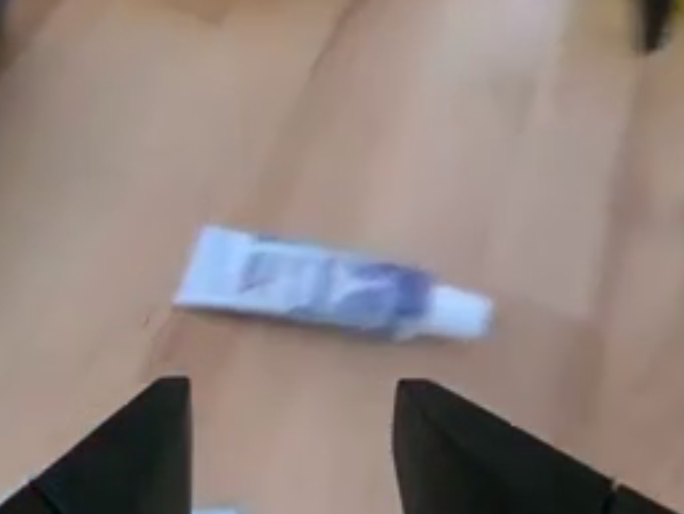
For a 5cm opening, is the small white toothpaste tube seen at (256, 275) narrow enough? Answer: yes
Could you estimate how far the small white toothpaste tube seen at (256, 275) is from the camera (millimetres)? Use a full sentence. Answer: From where the picture was taken, the small white toothpaste tube seen at (256, 275) is about 289mm away.
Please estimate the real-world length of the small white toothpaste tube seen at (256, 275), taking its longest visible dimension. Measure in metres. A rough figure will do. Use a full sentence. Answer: The longest side of the small white toothpaste tube seen at (256, 275) is approximately 0.10m.
